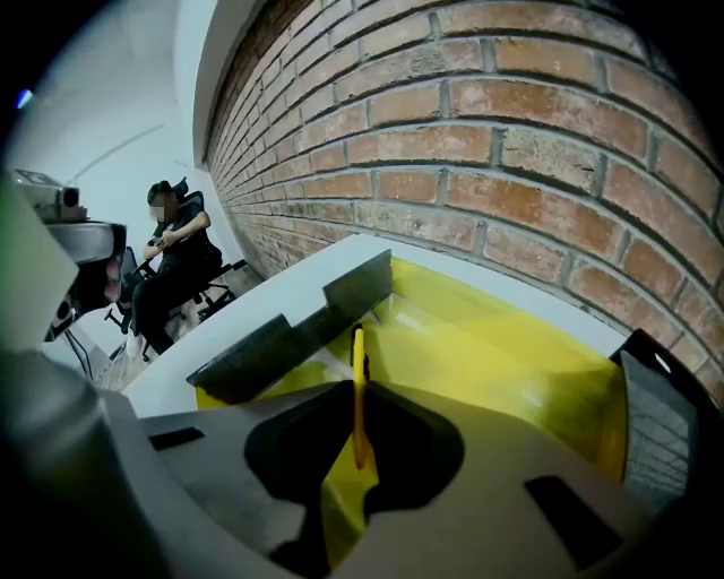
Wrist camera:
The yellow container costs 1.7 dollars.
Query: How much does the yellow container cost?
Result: The yellow container costs 1.7 dollars.
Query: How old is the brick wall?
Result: I can't tell the wall's age from this photo.
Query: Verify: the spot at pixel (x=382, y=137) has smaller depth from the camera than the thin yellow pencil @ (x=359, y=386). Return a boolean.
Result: False
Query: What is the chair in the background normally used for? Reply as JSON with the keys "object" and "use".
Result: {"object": "chair", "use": "sitting on"}
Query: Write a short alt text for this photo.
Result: A fisheye view of a gripper over a yellow container beside a brick wall, with a person in dark clothes sitting in the background.
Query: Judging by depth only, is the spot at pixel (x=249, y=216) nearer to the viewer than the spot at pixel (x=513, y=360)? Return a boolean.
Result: False
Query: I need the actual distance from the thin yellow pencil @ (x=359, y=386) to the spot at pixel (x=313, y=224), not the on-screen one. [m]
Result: 0.457 m
